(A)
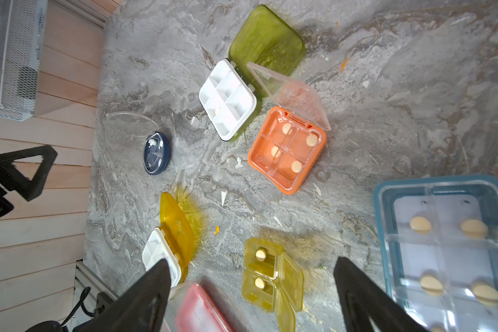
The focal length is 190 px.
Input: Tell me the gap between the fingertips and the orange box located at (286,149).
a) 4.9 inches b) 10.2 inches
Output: a
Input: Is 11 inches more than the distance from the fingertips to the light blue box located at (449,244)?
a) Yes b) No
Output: a
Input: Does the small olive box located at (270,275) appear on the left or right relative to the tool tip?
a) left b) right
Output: b
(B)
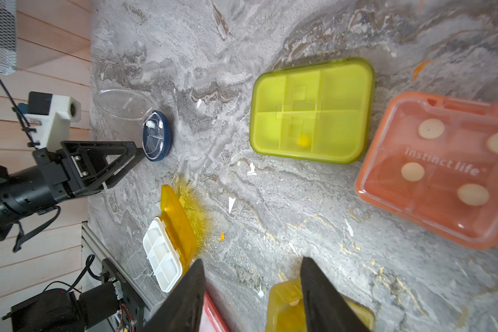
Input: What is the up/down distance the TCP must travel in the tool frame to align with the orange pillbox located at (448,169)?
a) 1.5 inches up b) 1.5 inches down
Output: a
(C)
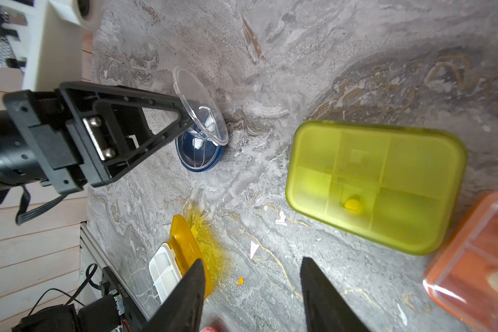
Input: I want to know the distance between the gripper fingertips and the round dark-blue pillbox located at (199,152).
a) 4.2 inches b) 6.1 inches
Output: b
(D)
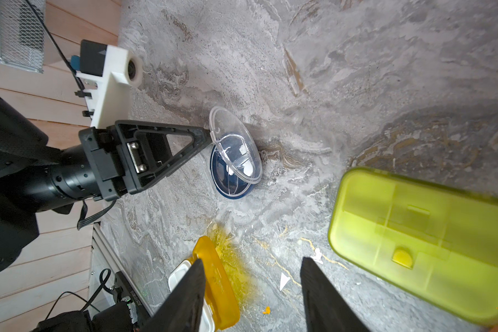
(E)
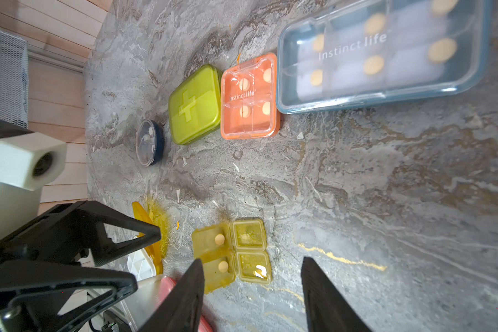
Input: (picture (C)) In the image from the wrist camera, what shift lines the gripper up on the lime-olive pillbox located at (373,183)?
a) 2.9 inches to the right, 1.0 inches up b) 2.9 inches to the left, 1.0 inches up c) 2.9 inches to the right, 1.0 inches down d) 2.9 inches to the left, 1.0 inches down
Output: a
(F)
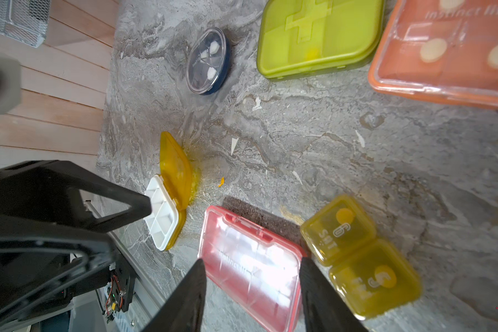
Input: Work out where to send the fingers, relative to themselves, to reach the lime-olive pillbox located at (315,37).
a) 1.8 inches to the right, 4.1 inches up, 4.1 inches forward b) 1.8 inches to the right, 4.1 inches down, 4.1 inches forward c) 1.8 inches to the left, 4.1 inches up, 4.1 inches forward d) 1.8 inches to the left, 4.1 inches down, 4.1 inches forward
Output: a
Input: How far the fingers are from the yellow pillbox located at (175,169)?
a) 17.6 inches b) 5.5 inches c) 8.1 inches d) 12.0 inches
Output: c
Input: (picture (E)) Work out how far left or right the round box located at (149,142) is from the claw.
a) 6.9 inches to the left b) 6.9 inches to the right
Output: a
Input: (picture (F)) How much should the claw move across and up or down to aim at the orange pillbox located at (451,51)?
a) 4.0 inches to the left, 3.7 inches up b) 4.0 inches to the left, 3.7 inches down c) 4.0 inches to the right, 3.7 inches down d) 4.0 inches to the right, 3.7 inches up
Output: d
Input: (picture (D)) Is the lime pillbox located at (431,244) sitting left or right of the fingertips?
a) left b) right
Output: b
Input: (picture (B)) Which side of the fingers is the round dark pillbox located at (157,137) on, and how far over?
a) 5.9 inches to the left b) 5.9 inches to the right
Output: a
